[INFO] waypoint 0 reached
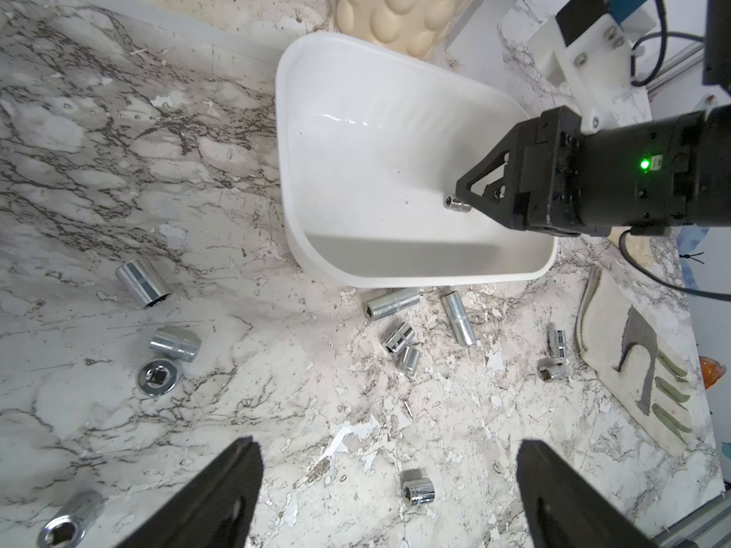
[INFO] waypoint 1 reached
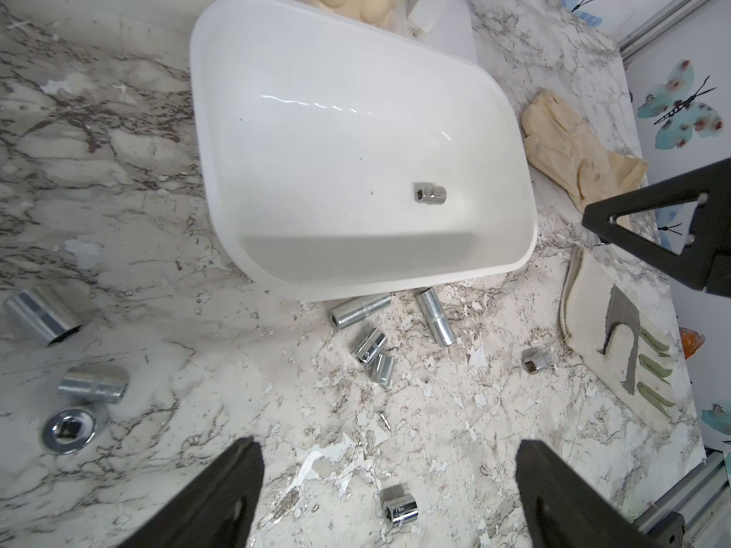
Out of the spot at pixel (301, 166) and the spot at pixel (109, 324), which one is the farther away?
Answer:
The spot at pixel (301, 166).
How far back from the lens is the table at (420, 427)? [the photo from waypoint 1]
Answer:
24.9 cm.
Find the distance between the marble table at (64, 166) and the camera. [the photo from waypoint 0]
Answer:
19.8 cm.
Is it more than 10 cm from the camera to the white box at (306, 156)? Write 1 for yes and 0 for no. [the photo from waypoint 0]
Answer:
1
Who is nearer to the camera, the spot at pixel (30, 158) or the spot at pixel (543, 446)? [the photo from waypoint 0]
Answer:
The spot at pixel (543, 446).
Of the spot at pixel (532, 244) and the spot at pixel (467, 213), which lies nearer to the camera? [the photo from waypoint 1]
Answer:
The spot at pixel (532, 244).
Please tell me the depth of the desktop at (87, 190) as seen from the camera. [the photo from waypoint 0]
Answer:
20.0 cm.
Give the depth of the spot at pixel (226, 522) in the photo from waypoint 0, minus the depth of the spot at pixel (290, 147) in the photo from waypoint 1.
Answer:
-15.6 cm.
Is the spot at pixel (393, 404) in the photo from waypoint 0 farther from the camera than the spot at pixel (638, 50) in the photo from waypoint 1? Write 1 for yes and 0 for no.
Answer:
0
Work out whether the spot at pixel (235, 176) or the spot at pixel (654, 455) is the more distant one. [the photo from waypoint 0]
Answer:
The spot at pixel (654, 455).
